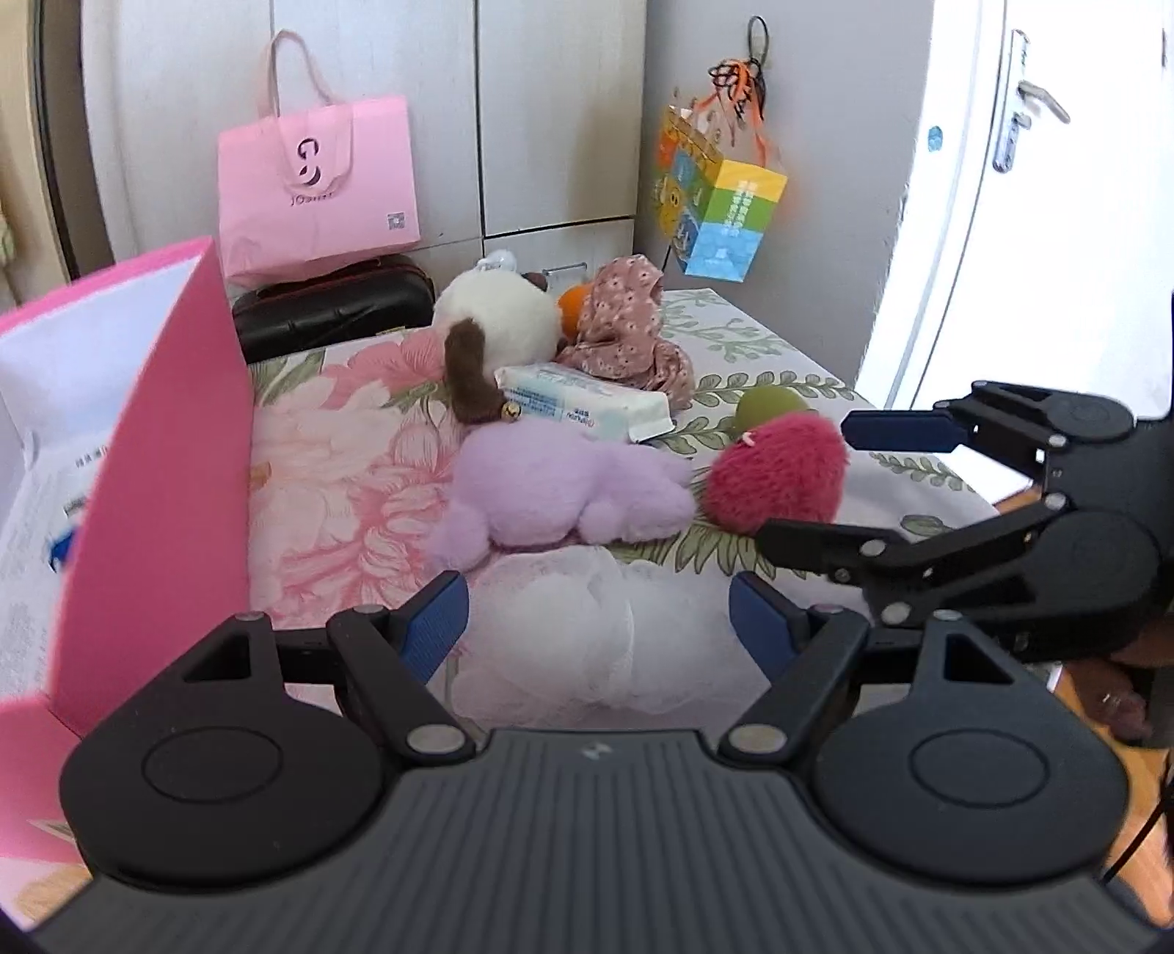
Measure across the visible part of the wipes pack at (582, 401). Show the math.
Actual size ≈ 9.6 cm
Opposite edges: (495, 377), (674, 428)
Size in pixels = sqrt((674 - 495)^2 + (428 - 377)^2) = 186 px
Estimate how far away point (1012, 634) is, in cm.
9.7
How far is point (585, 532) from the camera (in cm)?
21.3
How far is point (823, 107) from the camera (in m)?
0.583
